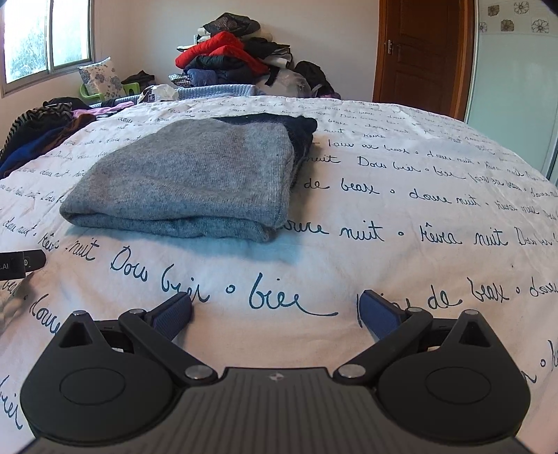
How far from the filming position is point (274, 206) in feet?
0.523

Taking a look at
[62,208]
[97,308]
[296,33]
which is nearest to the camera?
[97,308]

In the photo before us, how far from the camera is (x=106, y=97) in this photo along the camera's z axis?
1715 millimetres

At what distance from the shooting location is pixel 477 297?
0.132 meters

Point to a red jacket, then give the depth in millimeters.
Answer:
(216, 48), 1509 millimeters

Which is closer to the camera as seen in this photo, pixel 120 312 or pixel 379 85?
pixel 120 312

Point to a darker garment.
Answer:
(300, 127)

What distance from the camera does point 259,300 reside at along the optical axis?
14.2 centimetres

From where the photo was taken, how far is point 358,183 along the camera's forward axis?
25.1 cm

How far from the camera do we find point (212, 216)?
173 millimetres

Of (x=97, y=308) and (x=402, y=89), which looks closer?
(x=97, y=308)

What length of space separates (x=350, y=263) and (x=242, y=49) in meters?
2.007

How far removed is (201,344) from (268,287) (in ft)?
0.167

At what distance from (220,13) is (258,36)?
0.610m

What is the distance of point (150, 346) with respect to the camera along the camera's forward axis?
0.210 feet

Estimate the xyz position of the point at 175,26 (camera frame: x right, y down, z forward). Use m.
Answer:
(-1.048, -2.162, 1.932)

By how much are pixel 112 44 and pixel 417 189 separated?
3.177m

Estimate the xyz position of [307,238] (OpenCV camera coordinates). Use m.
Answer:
(0.022, 0.003, 0.184)

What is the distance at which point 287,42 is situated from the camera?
1970 millimetres
